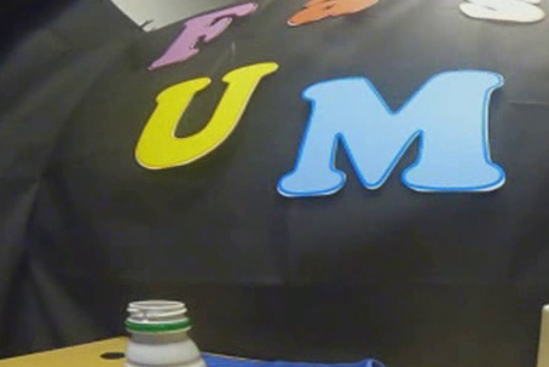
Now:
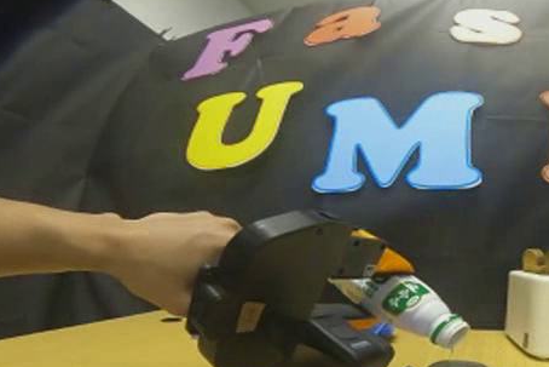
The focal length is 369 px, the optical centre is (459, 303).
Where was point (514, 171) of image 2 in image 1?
[545, 170]
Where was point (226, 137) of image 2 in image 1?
[181, 129]
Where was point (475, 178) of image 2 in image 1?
[496, 178]
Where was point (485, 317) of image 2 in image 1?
[508, 363]
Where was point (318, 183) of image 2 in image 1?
[285, 184]
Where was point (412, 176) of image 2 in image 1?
[410, 174]
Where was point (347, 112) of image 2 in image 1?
[328, 94]
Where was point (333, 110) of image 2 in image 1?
[311, 93]
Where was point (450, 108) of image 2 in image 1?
[461, 89]
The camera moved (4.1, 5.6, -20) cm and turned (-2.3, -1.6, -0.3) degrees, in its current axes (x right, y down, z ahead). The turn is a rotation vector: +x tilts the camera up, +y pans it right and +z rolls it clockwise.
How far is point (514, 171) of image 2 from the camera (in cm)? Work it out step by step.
Match in image 1: (545, 170)
Lens distortion: too large to triangulate
Estimated depth ≈ 72.8 cm
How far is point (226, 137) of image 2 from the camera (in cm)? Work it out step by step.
Match in image 1: (181, 129)
Lens distortion: too large to triangulate
Estimated depth ≈ 66.3 cm
